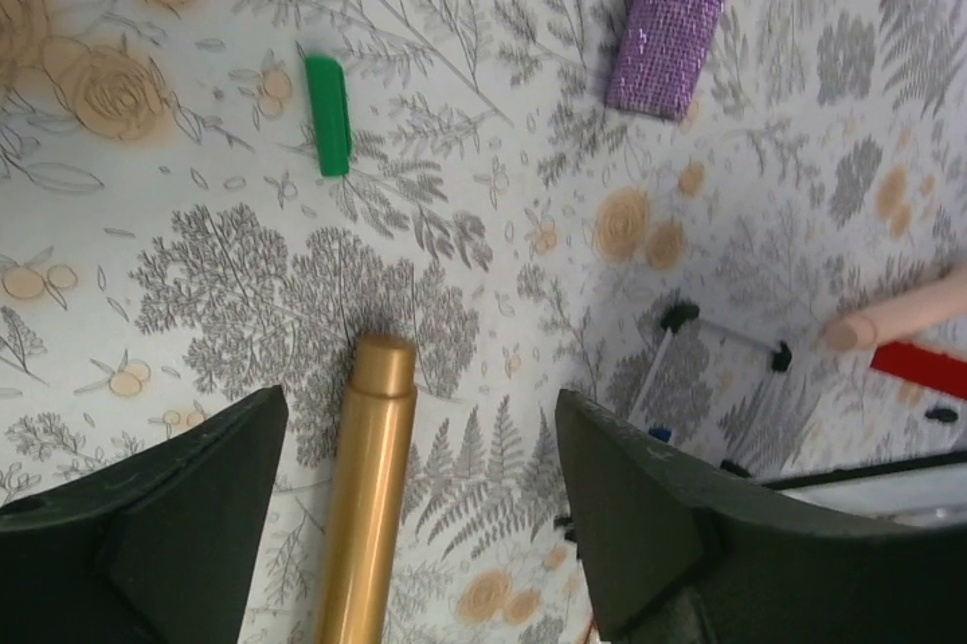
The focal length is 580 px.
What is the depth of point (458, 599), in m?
0.346
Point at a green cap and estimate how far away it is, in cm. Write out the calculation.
Pixel: (327, 114)
Edge pixels: (322, 54), (338, 177)
Apparent size = √((338 - 322)² + (177 - 54)²) = 124 px
Physical size ≈ 4.2 cm
Depth = focal length × physical size / apparent size = 580 × 4.2 / 124 = 19.6 cm
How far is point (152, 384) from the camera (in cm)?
21.5
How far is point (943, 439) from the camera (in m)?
0.701
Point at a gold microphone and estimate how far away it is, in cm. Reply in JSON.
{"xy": [370, 498], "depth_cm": 24.4}
